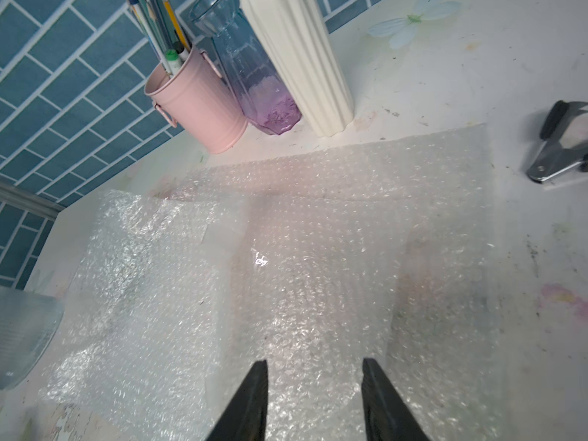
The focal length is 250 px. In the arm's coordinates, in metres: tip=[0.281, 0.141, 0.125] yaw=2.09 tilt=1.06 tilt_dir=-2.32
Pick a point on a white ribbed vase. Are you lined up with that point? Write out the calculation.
White ribbed vase: pixel (286, 20)
Going straight down, the gripper lands at: (380, 375)
Gap right in the picture ≈ -0.016 m
Gap up in the picture ≈ 0.241 m
Picture right, in the arm's axes = (cos(yaw), sin(yaw)) = (cos(2.09), sin(2.09)) = (-0.496, 0.868)
Picture up, in the arm's axes = (-sin(yaw), cos(yaw)) = (-0.868, -0.496)
Move = gap right × picture right + gap up × picture up = -0.016 × (-0.496, 0.868) + 0.241 × (-0.868, -0.496) = (-0.201, -0.133) m
Target = tip + move = (0.281, 0.141) + (-0.201, -0.133) = (0.080, 0.008) m
Distance to move = √((-0.201)² + (-0.133)²) = 0.241 m
Lined up (within 0.02 m)? 0.241 ≥ 0.02, so no
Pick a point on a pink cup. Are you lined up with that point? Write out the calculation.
Pink cup: pixel (194, 96)
Going straight down, the gripper lands at: (380, 375)
Gap right in the picture ≈ -0.189 m
Gap up in the picture ≈ 0.310 m
Picture right, in the arm's axes = (cos(yaw), sin(yaw)) = (cos(2.09), sin(2.09)) = (-0.496, 0.868)
Picture up, in the arm's axes = (-sin(yaw), cos(yaw)) = (-0.868, -0.496)
Move = gap right × picture right + gap up × picture up = -0.189 × (-0.496, 0.868) + 0.310 × (-0.868, -0.496) = (-0.175, -0.318) m
Target = tip + move = (0.281, 0.141) + (-0.175, -0.318) = (0.106, -0.177) m
Distance to move = √((-0.175)² + (-0.318)²) = 0.363 m
Lined up (within 0.02 m)? 0.363 ≥ 0.02, so no
